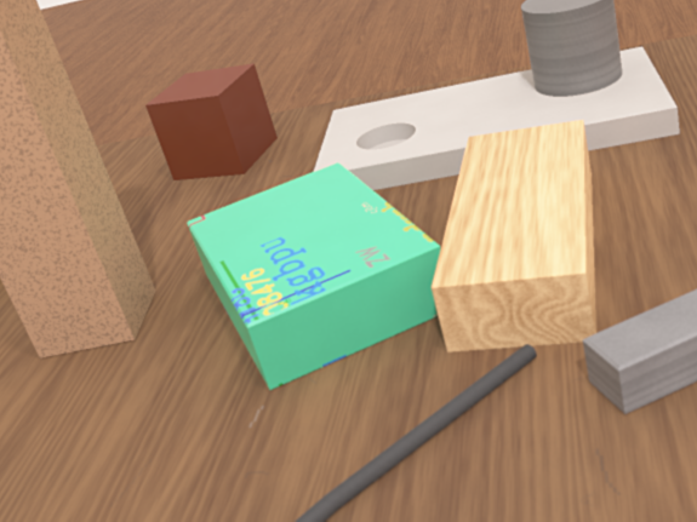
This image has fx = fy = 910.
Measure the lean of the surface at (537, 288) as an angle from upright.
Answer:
Approx. 0 degrees
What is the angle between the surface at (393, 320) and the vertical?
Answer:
Approx. 0 degrees
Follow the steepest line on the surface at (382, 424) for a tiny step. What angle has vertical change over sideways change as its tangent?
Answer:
Approx. 0 degrees
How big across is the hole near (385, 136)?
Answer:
Approx. 2.7 cm
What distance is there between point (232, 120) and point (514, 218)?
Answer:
Approx. 18.7 cm
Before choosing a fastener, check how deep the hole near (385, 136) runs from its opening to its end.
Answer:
Approx. 0.8 cm
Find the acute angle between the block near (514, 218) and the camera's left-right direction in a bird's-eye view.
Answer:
Approx. 77 degrees
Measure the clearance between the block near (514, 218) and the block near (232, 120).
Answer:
Approx. 12.8 cm
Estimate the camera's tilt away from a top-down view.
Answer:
Approx. 62 degrees
